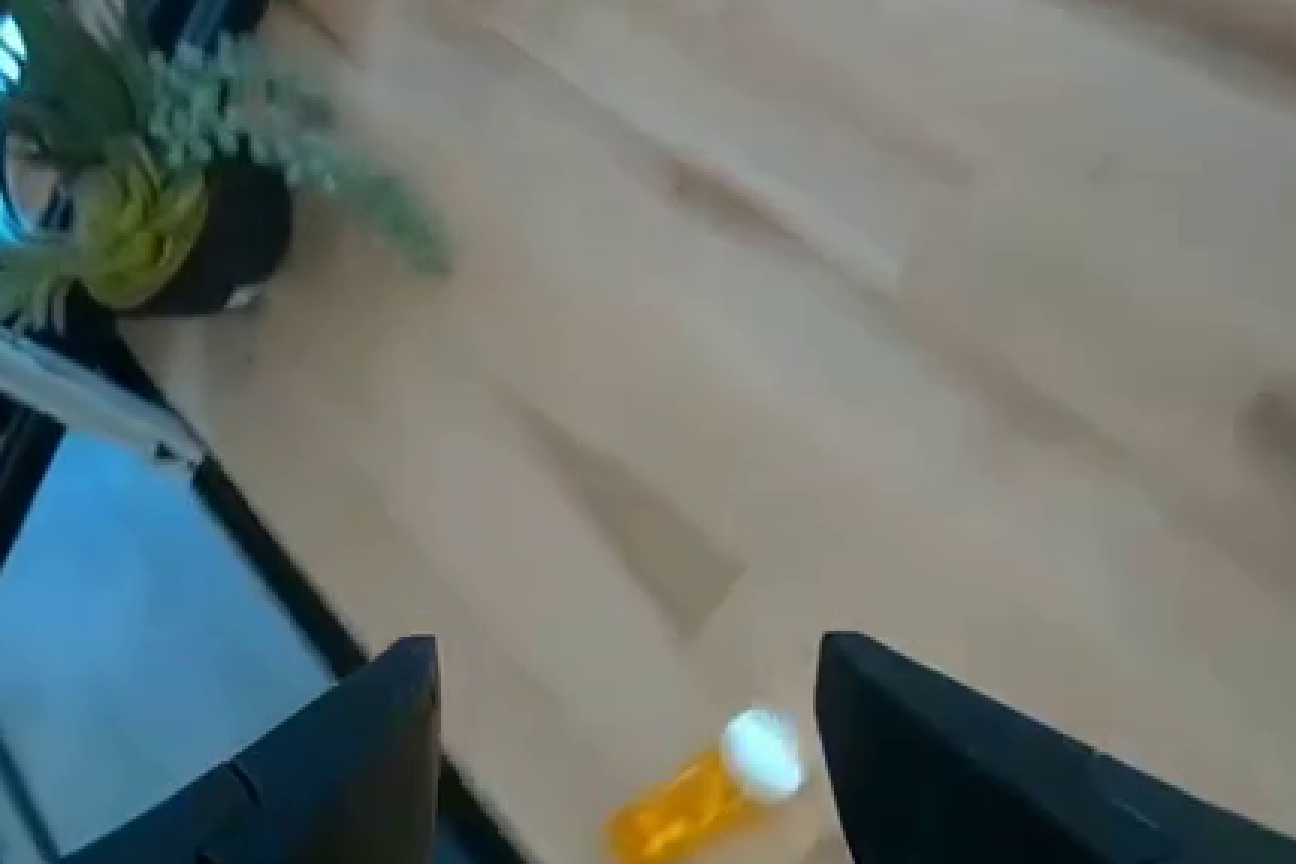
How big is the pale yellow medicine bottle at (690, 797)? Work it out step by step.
Physical size: about 6.8 cm
Edges: (612, 843), (795, 738)
Size in the image = sqrt((795 - 612)^2 + (843 - 738)^2) = 211 px
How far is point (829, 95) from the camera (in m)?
0.30
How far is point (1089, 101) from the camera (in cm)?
26.4
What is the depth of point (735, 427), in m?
0.32
